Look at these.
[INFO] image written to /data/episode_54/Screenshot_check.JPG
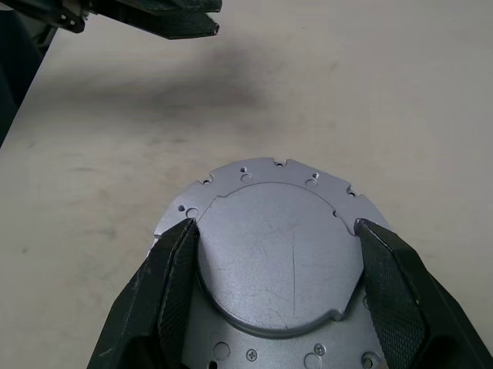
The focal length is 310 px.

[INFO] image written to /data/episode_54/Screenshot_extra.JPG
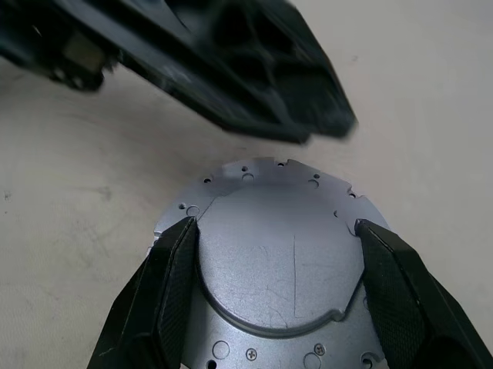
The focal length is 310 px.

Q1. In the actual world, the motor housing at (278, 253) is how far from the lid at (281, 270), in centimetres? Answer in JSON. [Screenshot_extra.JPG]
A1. {"answer_cm": 0.5}

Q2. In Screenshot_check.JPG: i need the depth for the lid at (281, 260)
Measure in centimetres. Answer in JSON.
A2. {"answer_cm": 9.4}

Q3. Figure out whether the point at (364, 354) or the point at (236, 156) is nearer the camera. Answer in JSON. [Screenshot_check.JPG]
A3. {"answer": "point at (364, 354)"}

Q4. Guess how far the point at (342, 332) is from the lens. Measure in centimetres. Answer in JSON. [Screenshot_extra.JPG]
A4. {"answer_cm": 8.3}

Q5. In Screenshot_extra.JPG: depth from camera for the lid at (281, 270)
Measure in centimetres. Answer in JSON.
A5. {"answer_cm": 9.1}

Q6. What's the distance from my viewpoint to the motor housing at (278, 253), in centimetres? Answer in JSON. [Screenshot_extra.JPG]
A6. {"answer_cm": 9.4}

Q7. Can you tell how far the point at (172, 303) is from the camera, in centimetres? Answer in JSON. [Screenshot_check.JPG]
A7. {"answer_cm": 7.2}

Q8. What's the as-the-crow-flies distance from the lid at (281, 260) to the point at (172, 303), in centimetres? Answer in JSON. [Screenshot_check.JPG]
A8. {"answer_cm": 3.7}

